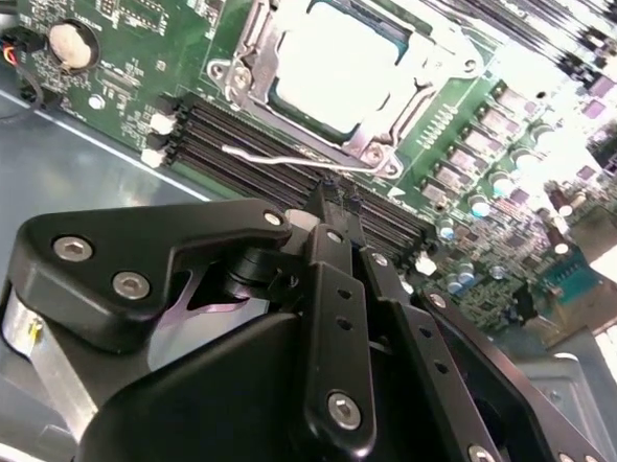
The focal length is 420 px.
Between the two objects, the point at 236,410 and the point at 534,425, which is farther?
the point at 534,425

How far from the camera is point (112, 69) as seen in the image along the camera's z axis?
19.8 cm

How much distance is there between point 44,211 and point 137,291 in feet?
0.440

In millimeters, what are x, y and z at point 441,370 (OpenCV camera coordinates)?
(27, 28, 84)

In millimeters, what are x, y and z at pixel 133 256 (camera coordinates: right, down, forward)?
(-32, 5, 76)

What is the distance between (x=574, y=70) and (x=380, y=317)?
0.427 feet

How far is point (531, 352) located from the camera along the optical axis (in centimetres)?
21.9

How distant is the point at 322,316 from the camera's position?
0.265 feet

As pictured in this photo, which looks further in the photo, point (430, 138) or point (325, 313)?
point (430, 138)

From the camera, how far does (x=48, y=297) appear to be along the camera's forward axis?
0.216 ft

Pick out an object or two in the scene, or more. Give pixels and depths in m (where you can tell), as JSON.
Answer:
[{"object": "thin wire locking lever", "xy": [270, 160]}, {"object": "silver cpu cover", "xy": [250, 72], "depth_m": 0.181}]

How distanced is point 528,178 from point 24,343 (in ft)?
0.656

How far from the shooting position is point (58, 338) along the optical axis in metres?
0.066

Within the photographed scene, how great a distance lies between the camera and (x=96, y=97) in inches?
8.14

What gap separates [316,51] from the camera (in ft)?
0.558

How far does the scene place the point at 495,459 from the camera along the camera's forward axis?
6.6 centimetres

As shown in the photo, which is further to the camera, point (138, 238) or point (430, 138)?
point (430, 138)

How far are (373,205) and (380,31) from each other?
0.082 m
